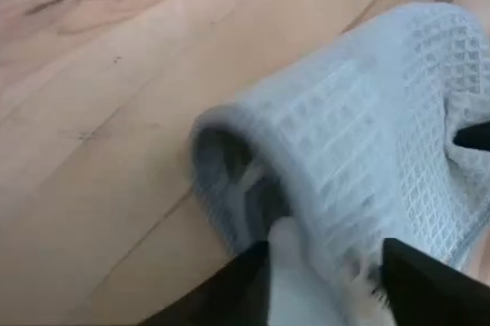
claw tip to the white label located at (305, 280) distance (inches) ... 0.6
